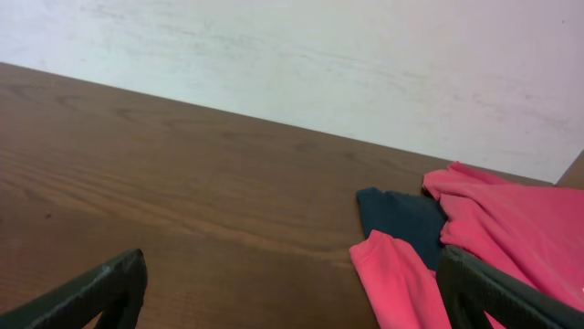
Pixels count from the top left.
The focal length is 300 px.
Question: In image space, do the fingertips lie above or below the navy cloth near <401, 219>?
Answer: Below.

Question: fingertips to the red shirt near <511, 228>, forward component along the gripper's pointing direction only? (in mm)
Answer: 228 millimeters.

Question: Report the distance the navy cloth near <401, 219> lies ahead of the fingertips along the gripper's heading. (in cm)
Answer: 24.9 centimeters.

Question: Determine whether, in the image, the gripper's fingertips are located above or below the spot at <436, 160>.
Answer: Below.

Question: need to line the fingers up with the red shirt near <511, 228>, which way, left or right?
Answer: Right.

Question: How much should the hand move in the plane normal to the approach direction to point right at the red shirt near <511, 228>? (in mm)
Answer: 274 millimeters to the right, 154 millimeters down.

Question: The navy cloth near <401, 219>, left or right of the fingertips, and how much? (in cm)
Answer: 14.5 centimeters to the right.

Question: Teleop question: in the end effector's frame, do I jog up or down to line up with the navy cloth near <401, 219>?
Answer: Down.

